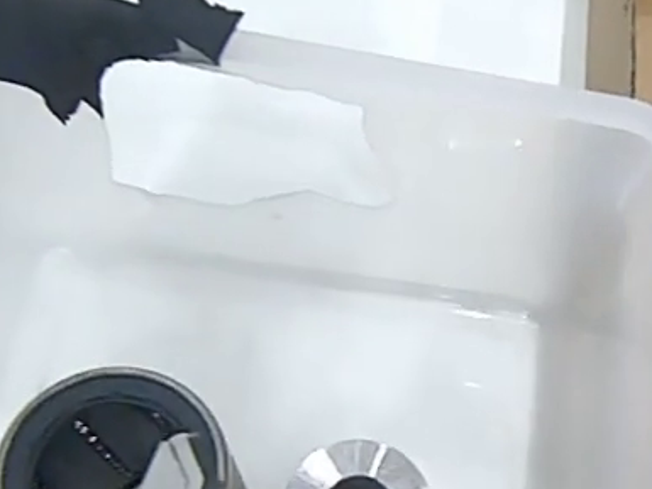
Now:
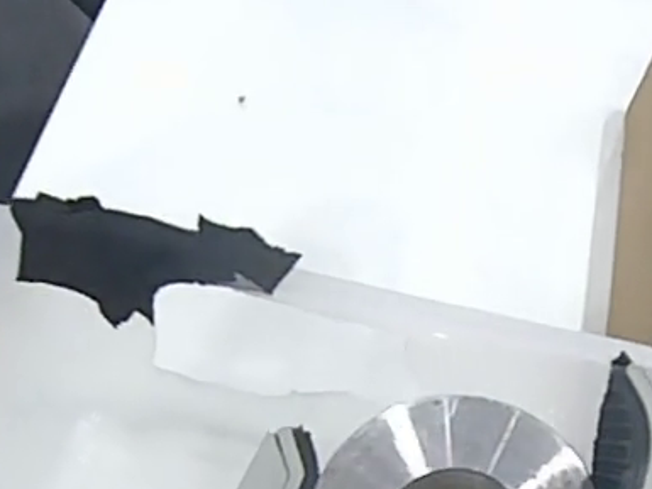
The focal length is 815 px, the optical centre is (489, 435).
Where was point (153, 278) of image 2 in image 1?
[95, 57]
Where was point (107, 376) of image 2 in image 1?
[69, 205]
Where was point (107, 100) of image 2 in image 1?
out of view
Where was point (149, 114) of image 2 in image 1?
out of view
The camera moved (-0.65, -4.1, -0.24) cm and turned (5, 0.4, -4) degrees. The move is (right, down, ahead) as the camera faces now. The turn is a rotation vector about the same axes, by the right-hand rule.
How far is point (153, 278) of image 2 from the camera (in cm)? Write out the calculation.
Match in image 1: (95, 57)
Lens distortion: too large to triangulate
Depth ≈ 20.2 cm
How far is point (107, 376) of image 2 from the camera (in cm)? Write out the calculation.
Match in image 1: (69, 205)
Lens distortion: small
With the camera's turn undone = (69, 205) rotated by (-5, -0.4, 4) degrees = (85, 251)
Shift in y = 251 - 376 = -125 px
Pixels from centre = 251 - 435 = -184 px
Depth = (focal length * move down - pixels from centre * move ahead) / shift = (815 * (-4.1) - (-184) * (-0.24)) / (-125) = (-3341.5 - 44.16) / (-125) = -3385.66 / (-125) = 27.1 cm
